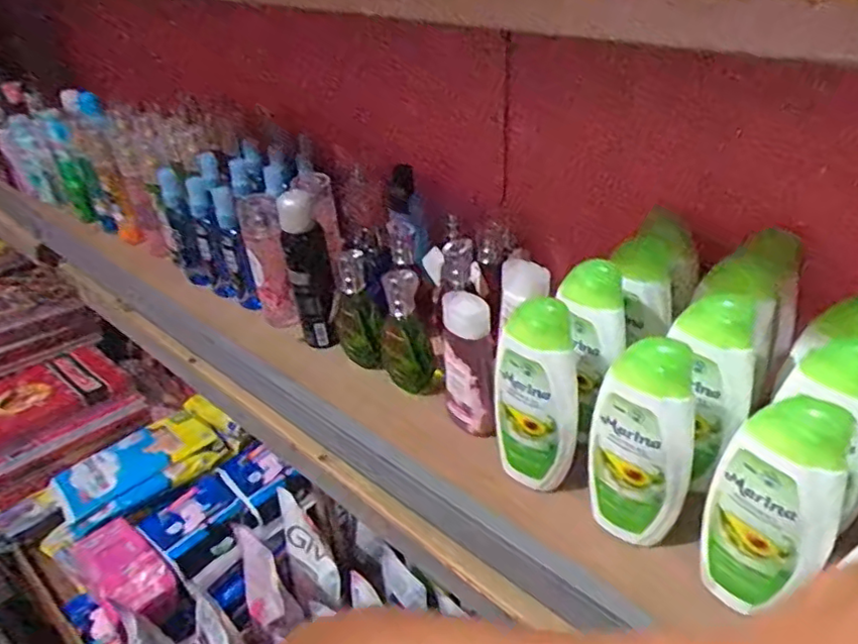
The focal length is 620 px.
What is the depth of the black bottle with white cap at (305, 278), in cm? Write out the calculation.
Endpoints: (293, 188), (325, 349)
True size: about 16.4 cm
Size in pixels = sqrt((325 - 293)^2 + (349 - 188)^2) = 164 px
Distance = focal length * true size / size in pixels = 620 * 16.4 / 164 = 62.0 cm
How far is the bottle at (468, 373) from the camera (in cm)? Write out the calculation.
Endpoints: (466, 291), (471, 435)
True size: about 12.0 cm
Size in pixels = sqrt((471 - 466)^2 + (435 - 291)^2) = 144 px
Distance = focal length * true size / size in pixels = 620 * 12.0 / 144 = 51.7 cm
